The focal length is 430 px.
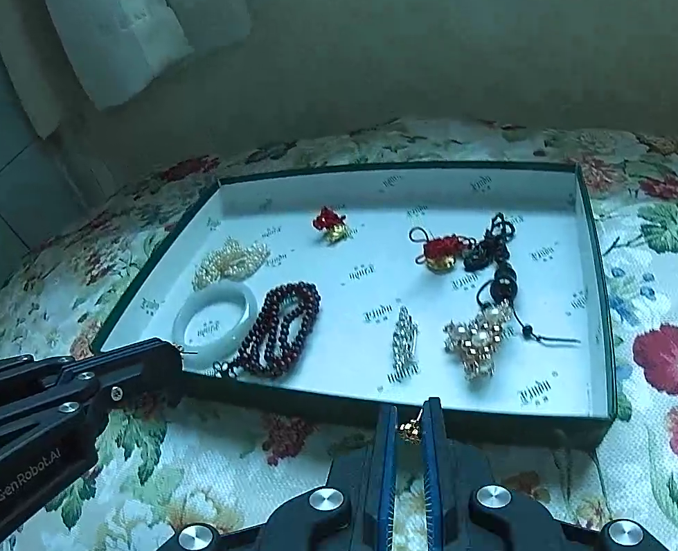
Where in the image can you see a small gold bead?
(410,432)

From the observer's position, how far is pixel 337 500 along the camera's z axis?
0.07 metres

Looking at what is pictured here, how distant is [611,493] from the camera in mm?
144

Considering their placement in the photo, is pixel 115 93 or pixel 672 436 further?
pixel 115 93

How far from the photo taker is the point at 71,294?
0.41 m

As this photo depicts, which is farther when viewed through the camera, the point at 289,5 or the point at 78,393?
the point at 289,5

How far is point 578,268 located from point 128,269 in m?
0.41

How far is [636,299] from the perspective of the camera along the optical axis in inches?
8.48

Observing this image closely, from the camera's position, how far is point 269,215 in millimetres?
391

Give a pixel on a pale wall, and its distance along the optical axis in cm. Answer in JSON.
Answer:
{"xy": [509, 20], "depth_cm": 41.7}

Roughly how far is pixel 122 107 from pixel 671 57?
2.762 ft

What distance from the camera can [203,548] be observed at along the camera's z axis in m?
0.06

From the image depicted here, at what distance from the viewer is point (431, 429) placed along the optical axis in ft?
0.33

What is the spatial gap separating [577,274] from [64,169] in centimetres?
90.3

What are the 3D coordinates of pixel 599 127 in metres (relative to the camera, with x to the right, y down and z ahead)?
(0.328, -0.202, 0.454)

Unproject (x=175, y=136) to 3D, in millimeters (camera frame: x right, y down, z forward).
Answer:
(-275, -229, 640)

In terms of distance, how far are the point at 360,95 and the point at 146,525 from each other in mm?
528

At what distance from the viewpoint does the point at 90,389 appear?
12.4 cm

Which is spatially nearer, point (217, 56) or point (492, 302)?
point (492, 302)
